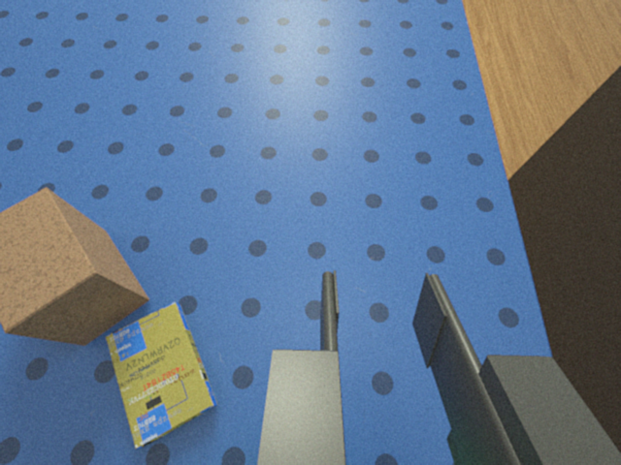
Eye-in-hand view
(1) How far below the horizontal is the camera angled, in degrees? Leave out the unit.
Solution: 65
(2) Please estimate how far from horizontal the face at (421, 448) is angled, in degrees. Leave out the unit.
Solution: 0
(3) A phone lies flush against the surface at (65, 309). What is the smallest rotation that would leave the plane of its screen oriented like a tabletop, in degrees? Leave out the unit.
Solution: 90
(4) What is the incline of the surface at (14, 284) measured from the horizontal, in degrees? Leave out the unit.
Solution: 0
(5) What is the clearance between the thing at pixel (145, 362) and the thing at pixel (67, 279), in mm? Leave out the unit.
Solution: 7
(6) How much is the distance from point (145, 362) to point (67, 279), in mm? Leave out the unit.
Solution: 64
